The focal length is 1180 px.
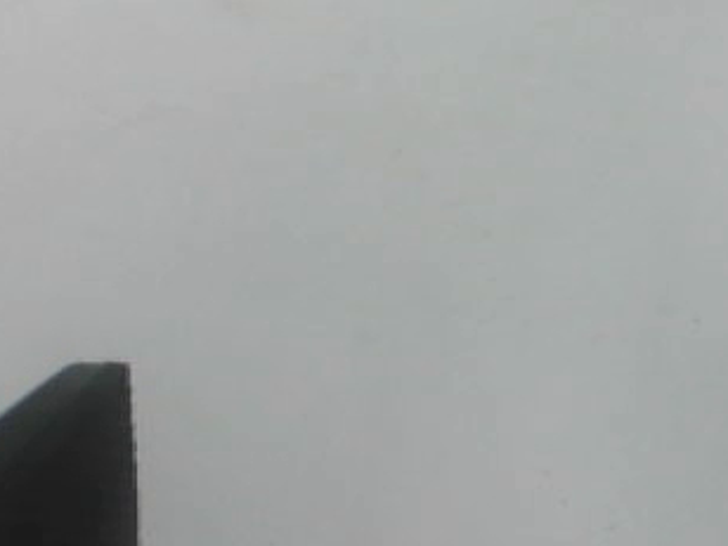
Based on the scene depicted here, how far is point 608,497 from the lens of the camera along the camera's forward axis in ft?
1.157

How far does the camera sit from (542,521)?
0.351 meters

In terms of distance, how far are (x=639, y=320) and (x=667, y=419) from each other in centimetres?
3.5

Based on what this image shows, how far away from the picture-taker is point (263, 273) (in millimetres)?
403

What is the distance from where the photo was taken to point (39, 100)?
0.452 meters

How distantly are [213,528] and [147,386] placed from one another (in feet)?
0.173

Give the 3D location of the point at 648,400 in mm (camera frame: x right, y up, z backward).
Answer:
(88, -40, -368)

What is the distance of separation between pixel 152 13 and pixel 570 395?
229 millimetres

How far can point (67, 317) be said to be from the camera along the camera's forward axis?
0.402 meters

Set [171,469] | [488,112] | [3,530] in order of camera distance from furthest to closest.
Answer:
[488,112] → [171,469] → [3,530]

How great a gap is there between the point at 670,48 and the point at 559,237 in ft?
0.324

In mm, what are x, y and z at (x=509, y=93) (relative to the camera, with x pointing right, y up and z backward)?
(54, 67, -436)

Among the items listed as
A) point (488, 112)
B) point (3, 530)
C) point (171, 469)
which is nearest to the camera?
point (3, 530)

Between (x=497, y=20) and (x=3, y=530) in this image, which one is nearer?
(x=3, y=530)

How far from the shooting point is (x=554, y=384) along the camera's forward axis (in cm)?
37.3

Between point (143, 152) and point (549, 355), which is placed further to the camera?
point (143, 152)

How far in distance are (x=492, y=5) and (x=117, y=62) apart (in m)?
0.148

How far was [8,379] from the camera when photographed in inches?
15.41

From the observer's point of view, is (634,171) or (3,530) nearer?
(3,530)

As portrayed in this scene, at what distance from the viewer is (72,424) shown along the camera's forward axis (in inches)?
4.16

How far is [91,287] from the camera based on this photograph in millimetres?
407

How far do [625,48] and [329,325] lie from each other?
0.160 metres

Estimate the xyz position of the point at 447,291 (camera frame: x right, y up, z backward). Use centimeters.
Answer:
(2.8, -0.6, -39.4)
